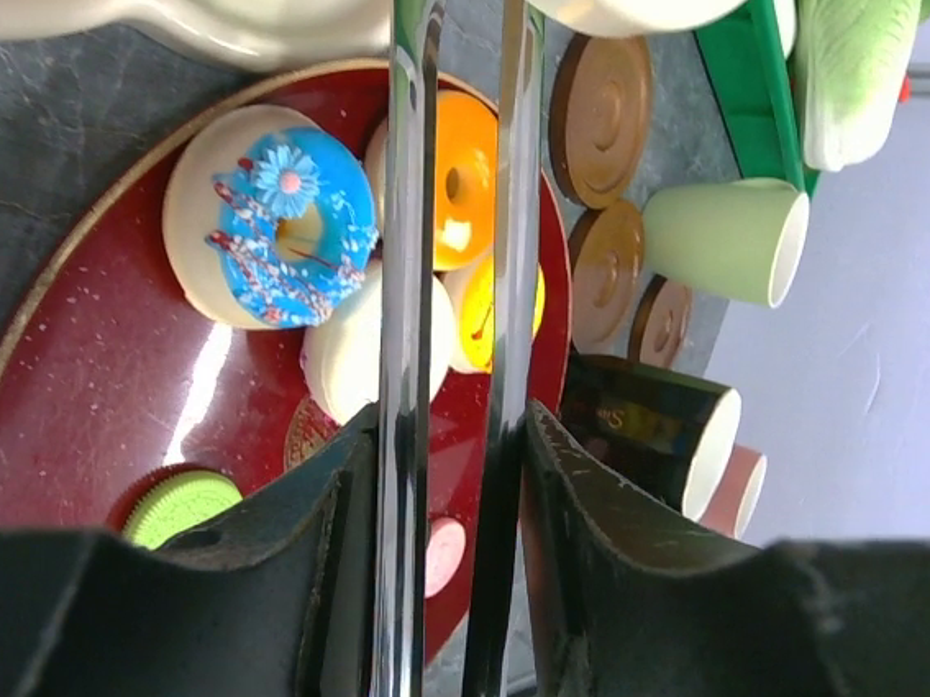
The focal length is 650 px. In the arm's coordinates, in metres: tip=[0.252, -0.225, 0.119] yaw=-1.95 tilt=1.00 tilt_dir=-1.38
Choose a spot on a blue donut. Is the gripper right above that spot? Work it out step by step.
Blue donut: pixel (294, 169)
Going straight down, the gripper lands at: (194, 322)
Offset right in the image ≈ 0.017 m
Offset up in the image ≈ 0.050 m
Image right, in the arm's axes = (cos(yaw), sin(yaw)) = (cos(-1.95), sin(-1.95)) = (-0.370, -0.929)
Image up, in the arm's axes = (-sin(yaw), cos(yaw)) = (0.929, -0.370)
Move = offset right * image right + offset up * image up = 0.017 * (-0.370, -0.929) + 0.050 * (0.929, -0.370) = (0.040, -0.034) m
Goal = tip + move = (0.252, -0.225) + (0.040, -0.034) = (0.292, -0.259) m
Length of the move = sqrt(0.040^2 + (-0.034)^2) = 0.052 m
Lined up (within 0.02 m)? 0.052 >= 0.02, so no
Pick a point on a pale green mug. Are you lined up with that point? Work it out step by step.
Pale green mug: pixel (729, 240)
Going straight down, the gripper lands at: (194, 322)
Offset right in the image ≈ 0.345 m
Offset up in the image ≈ -0.031 m (as if seen from straight overhead; perspective puts the point's pixel above the landing spot)
Image right, in the arm's axes = (cos(yaw), sin(yaw)) = (cos(-1.95), sin(-1.95)) = (-0.370, -0.929)
Image up, in the arm's axes = (-sin(yaw), cos(yaw)) = (0.929, -0.370)
Move = offset right * image right + offset up * image up = 0.345 * (-0.370, -0.929) + (-0.031) * (0.929, -0.370) = (-0.156, -0.309) m
Goal = tip + move = (0.252, -0.225) + (-0.156, -0.309) = (0.096, -0.534) m
Length of the move = sqrt((-0.156)^2 + (-0.309)^2) = 0.346 m
Lined up (within 0.02 m)? 0.346 >= 0.02, so no
